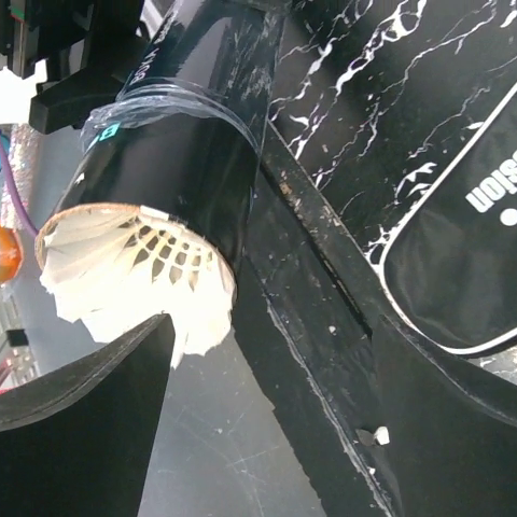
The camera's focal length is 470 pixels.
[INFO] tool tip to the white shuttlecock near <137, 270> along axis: 2.1cm
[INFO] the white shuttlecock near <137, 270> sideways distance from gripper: 4.7cm to the left
